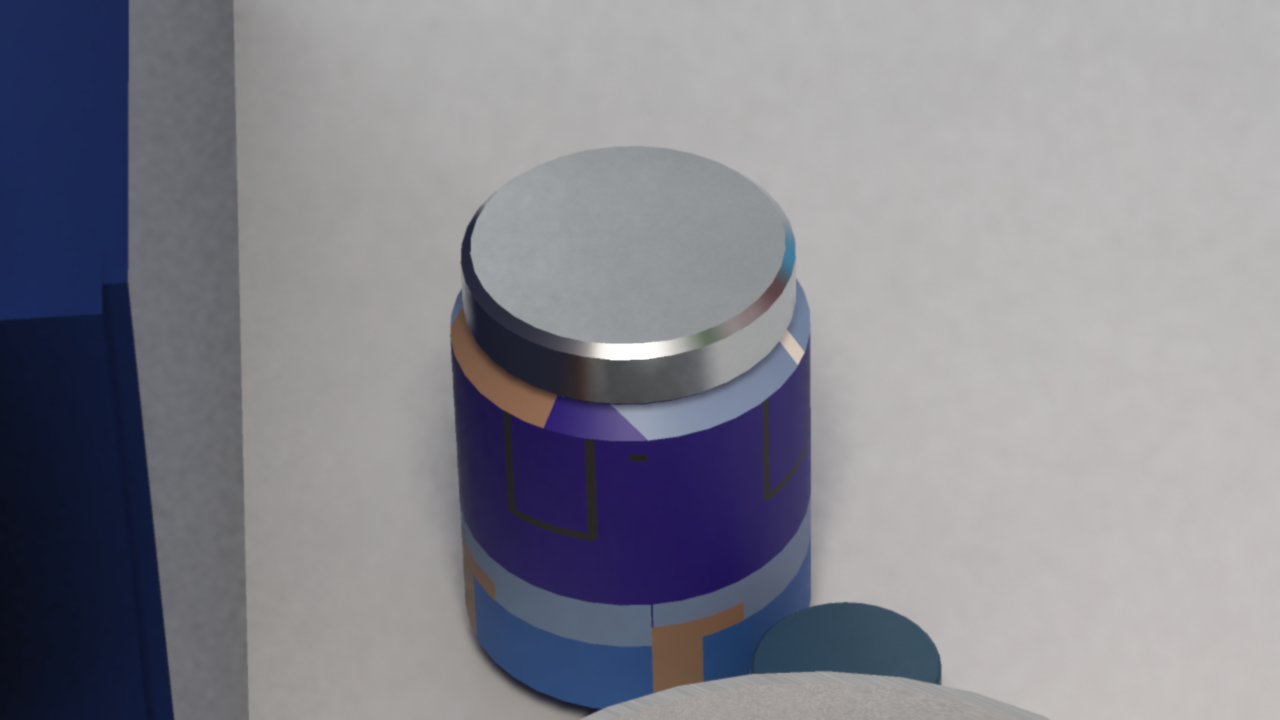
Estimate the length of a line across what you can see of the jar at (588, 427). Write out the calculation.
Real size ≈ 6.9 cm
Opposite edges: (456, 435), (810, 416)
Apparent size = √((810 - 456)² + (435 - 416)²) = 355 px
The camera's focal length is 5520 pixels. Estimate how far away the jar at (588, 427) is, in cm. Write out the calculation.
Distance = focal length × real size / apparent size = 5520 × 6.9 / 355 = 107.3 cm
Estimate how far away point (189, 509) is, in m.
0.894
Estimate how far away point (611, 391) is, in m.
1.046
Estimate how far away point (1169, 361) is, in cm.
118.3
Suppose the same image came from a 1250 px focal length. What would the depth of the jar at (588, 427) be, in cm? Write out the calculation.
Distance = focal length × real size / apparent size = 1250 × 6.9 / 355 = 24.3 cm
